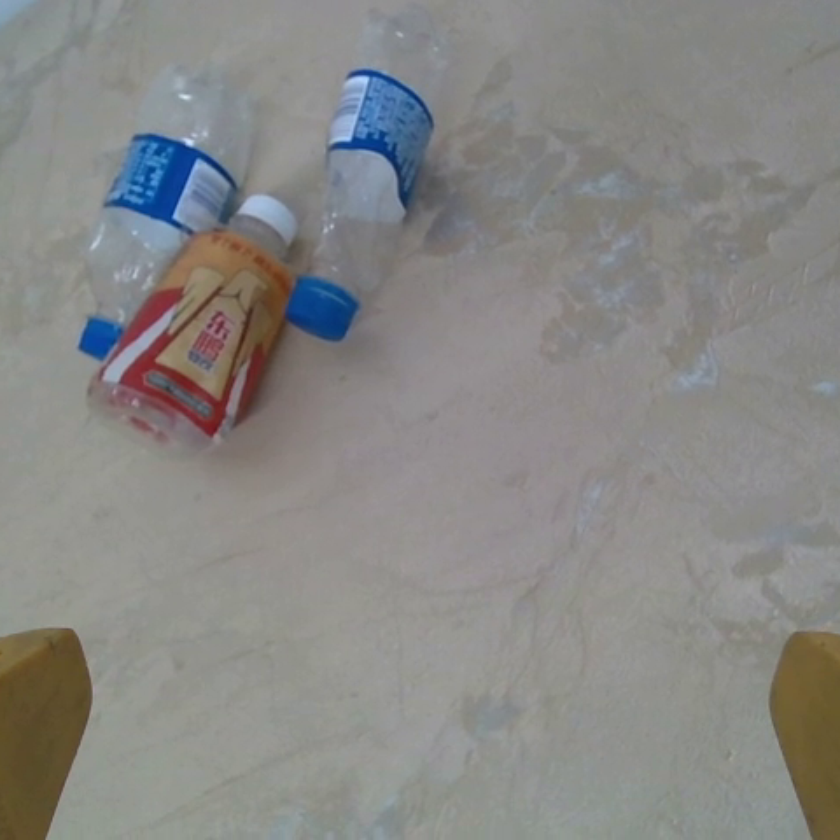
[request] Can you measure the blue label at (x=170, y=182) to the white cap at (x=263, y=209) (metres)? Leave out the unit.
[reply] 0.046
[request] Hey, how wide's the blue cap at (x=321, y=307) (metres)? Leave out the unit.
[reply] 0.028
[request] Where along the depth axis is the blue label at (x=170, y=182), counting from the camera (metres)? Leave out the unit.
[reply] 0.336
